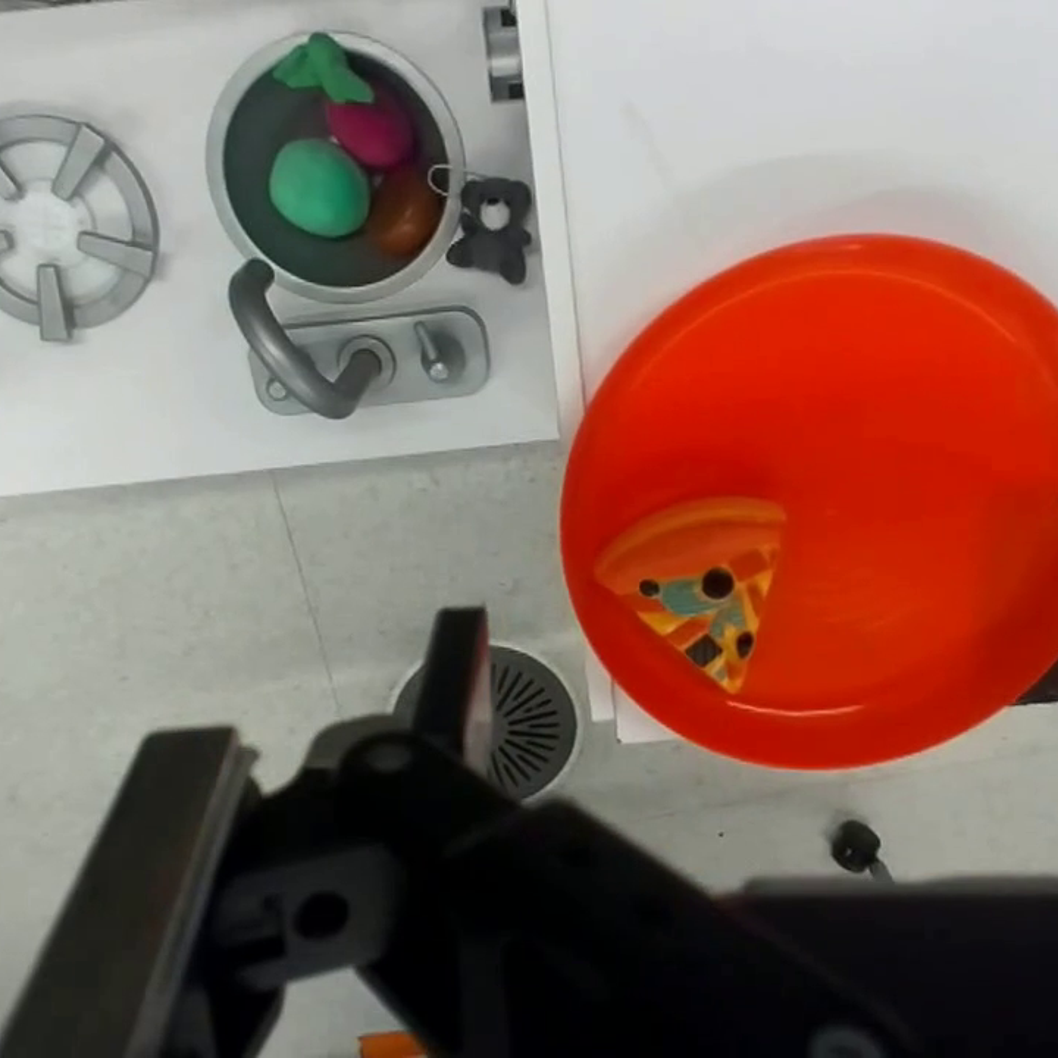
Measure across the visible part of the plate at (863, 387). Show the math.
True size ≈ 17.9 cm
Edges: (843, 237), (843, 767)
Size in pixels = 767 − 237 = 530 px
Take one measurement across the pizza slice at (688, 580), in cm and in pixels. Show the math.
True size ≈ 5.8 cm
Edges: (600, 557), (764, 601)
Size in pixels = √((764 − 600)² + (601 − 557)²) = 170 px
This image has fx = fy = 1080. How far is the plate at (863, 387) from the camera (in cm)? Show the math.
Distance = focal length × true size ÷ size in pixels = 1080 × 17.9 ÷ 530 = 36.5 cm
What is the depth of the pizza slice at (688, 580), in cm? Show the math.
Distance = focal length × true size ÷ size in pixels = 1080 × 5.8 ÷ 170 = 36.8 cm
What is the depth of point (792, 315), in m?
0.342
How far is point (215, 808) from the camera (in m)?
0.103
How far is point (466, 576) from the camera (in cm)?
126.4
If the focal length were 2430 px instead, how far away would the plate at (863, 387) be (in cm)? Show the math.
Distance = focal length × true size ÷ size in pixels = 2430 × 17.9 ÷ 530 = 82.1 cm
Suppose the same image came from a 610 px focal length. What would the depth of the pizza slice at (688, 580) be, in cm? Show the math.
Distance = focal length × true size ÷ size in pixels = 610 × 5.8 ÷ 170 = 20.8 cm
